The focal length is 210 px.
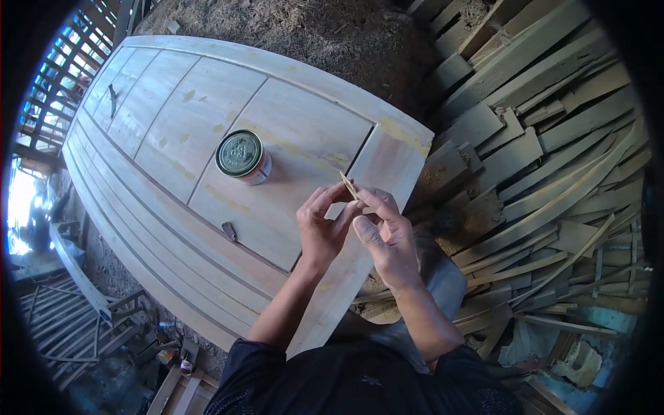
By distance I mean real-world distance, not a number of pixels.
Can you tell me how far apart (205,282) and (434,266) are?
751mm

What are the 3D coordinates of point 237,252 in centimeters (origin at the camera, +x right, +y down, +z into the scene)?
(-25.1, 9.9, 49.8)

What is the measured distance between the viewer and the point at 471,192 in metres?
0.94

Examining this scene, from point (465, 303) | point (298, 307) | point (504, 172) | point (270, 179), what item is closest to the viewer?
point (298, 307)

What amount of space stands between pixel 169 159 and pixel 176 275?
34.4cm

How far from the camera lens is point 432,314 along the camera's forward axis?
285 millimetres

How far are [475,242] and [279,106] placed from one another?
43.45 inches

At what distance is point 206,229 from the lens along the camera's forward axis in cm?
48.8

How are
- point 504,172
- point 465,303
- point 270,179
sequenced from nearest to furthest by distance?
point 270,179 < point 504,172 < point 465,303

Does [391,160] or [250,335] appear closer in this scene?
[250,335]

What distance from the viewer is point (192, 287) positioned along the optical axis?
1.577ft

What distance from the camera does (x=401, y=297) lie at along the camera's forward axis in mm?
283

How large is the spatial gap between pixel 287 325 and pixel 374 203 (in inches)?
10.67

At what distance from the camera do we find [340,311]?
20.40 inches

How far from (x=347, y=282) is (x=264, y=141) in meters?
0.43

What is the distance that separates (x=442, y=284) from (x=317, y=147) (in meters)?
0.56

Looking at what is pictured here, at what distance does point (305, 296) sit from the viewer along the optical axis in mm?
355

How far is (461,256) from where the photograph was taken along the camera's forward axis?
1038 millimetres

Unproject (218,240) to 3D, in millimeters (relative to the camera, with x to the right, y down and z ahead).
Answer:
(-304, 69, 493)

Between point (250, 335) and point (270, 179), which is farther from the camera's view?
point (270, 179)

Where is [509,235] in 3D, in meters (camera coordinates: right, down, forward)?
(0.961, 0.116, 0.878)

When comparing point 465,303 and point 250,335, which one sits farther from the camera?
point 465,303

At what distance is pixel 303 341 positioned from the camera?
0.51 meters
